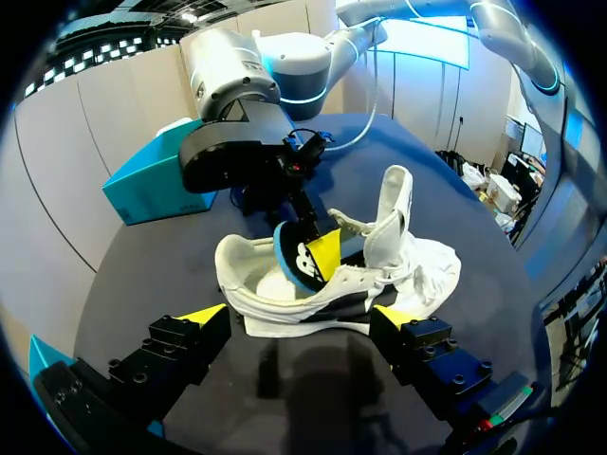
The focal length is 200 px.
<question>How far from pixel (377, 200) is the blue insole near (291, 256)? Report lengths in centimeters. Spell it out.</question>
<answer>twenty-seven centimetres</answer>
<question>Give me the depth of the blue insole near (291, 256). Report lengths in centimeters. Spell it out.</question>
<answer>sixteen centimetres</answer>
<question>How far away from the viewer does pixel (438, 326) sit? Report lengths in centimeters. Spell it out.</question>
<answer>six centimetres</answer>
